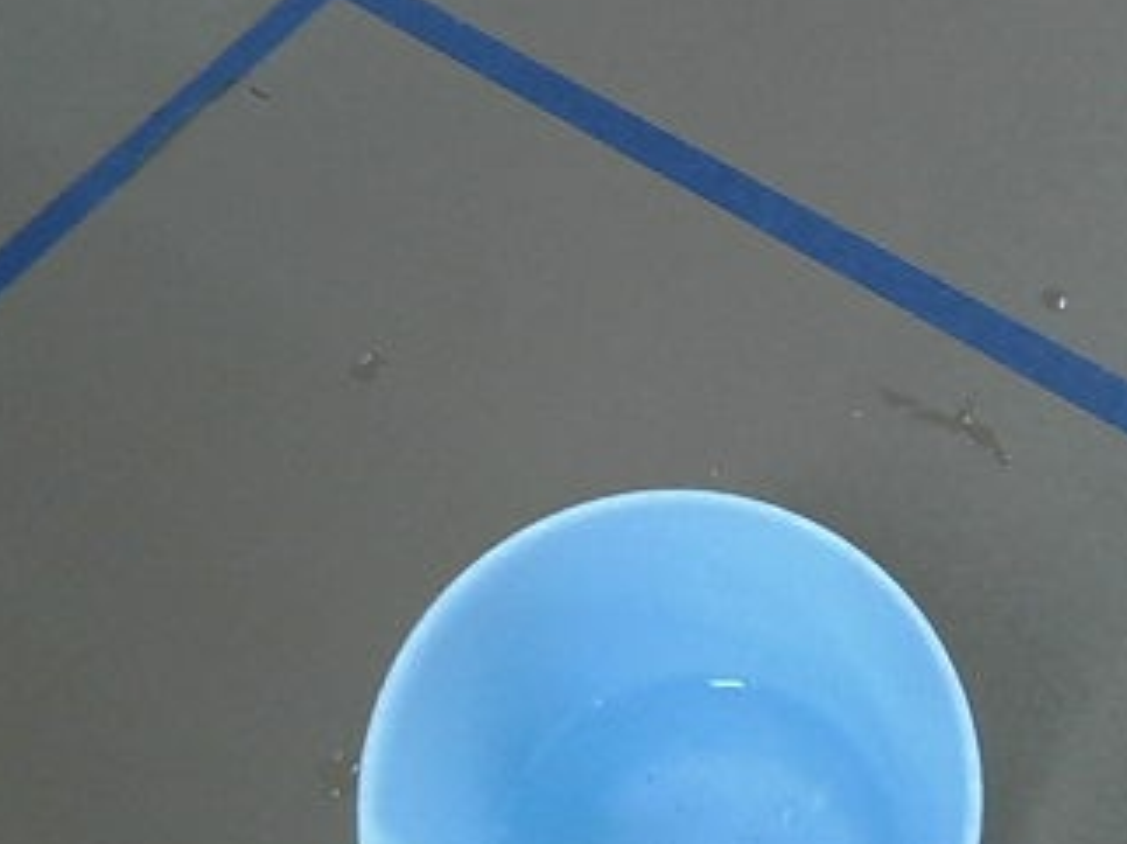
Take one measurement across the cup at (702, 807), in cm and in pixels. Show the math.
Physical size: about 7.5 cm
Edge pixels: (358, 807), (978, 807)
Size in pixels = 978 - 358 = 620 px
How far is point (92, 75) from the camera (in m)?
0.384
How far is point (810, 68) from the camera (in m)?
0.359
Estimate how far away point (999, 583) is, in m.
0.292
